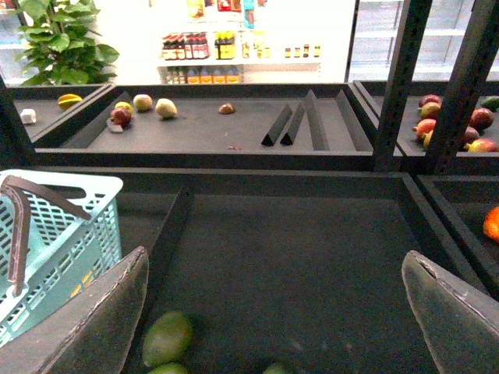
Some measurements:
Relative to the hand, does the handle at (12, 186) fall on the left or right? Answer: Left
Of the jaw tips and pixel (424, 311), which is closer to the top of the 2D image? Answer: The jaw tips
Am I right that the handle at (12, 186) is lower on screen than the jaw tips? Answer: No
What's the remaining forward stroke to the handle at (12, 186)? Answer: 8.5 inches
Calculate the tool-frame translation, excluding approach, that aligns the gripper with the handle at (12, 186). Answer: 10.5 inches left, 3.7 inches down
